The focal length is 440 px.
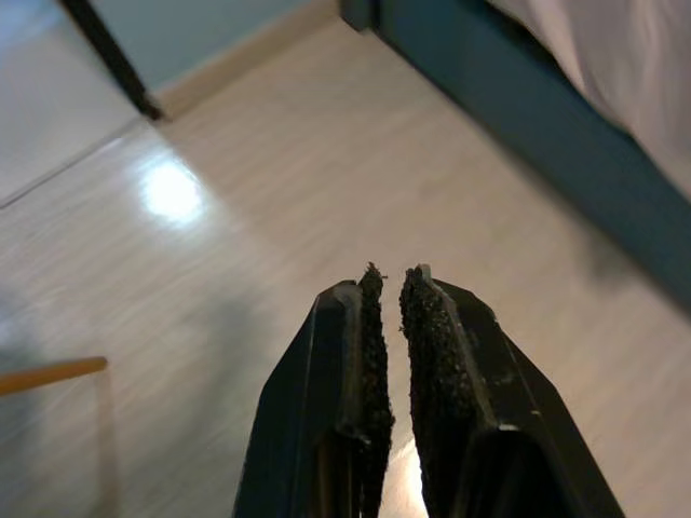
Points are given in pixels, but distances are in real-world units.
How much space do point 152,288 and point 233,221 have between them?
0.172 meters

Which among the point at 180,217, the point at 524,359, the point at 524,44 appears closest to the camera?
the point at 524,359

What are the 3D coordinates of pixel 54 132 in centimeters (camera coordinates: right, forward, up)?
(-56.4, 84.3, 23.0)

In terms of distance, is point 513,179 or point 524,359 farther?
point 513,179

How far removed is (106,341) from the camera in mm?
677

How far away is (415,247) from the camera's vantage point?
750 mm

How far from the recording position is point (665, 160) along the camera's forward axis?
0.512 m

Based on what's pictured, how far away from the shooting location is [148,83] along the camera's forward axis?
773 mm

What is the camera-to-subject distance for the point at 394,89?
0.853 meters

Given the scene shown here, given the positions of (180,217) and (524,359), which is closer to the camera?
(524,359)

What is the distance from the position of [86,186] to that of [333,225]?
459 millimetres

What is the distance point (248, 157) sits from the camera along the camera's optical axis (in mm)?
812

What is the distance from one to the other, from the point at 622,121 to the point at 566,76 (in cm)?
9.9

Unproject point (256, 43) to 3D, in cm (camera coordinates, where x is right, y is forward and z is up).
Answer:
(-17.3, 83.8, 39.8)

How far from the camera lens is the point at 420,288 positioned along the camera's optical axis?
3.48 inches

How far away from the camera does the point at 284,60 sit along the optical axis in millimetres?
883

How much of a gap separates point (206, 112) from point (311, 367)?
34.44 inches

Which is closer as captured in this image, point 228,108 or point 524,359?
point 524,359

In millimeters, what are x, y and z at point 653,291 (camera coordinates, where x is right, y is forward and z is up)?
(518, 734, -69)

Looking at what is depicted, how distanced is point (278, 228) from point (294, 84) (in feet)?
1.006

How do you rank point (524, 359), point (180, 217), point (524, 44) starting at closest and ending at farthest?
point (524, 359), point (524, 44), point (180, 217)

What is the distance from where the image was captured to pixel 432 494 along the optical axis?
0.072 m

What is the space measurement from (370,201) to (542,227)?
307mm
